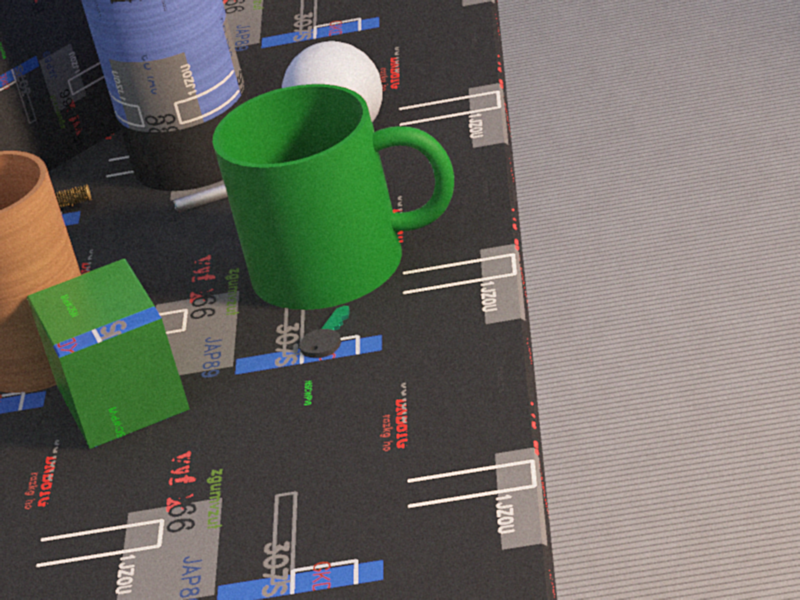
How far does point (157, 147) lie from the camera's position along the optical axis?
1349mm

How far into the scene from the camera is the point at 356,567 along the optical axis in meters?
1.056

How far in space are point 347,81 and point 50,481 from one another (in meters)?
0.313

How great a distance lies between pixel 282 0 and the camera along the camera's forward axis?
1.542 m

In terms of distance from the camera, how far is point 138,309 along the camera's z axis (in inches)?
45.61

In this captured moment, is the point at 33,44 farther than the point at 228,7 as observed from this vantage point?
No

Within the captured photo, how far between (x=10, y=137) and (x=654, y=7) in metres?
2.102

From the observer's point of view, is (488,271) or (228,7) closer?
(488,271)

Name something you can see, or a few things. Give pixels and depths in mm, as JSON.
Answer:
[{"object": "mug", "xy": [321, 200], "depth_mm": 1199}, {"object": "key", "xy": [325, 336], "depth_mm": 1206}]

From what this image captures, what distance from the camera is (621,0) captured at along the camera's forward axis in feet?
11.201

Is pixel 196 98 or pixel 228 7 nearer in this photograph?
pixel 196 98

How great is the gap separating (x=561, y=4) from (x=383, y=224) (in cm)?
225.4

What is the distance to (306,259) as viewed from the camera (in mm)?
1217

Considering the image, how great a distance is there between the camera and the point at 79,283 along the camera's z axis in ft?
3.901

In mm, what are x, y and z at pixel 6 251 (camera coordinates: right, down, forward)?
(-195, -24, 1177)

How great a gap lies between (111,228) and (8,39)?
0.417 feet

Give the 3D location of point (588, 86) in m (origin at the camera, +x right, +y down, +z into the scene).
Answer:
(0.257, -0.291, 3.227)

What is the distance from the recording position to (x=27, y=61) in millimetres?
1377
